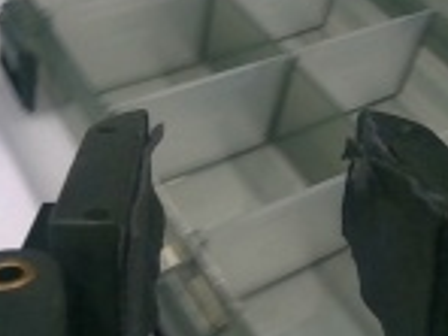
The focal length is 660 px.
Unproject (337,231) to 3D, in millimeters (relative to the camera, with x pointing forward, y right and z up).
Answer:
(197, 33, -18)

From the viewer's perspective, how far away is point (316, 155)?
21.8 cm

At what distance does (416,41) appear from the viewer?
24.2 cm

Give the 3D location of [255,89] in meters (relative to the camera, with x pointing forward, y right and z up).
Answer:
(0.211, 0.010, 0.025)

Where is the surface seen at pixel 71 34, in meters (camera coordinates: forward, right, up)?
(0.218, -0.052, 0.045)

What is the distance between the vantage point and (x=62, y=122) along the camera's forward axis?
0.232 meters

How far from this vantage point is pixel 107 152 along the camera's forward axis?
0.279 feet

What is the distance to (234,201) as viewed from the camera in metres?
0.220

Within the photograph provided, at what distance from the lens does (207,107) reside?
20.5 cm

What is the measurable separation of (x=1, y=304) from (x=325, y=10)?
24.1 centimetres

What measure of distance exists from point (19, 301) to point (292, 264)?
0.457 feet

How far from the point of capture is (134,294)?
0.248 feet

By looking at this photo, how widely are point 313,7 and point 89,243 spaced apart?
0.740 ft

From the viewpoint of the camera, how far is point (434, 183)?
0.271ft

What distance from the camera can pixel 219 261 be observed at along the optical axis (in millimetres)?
170
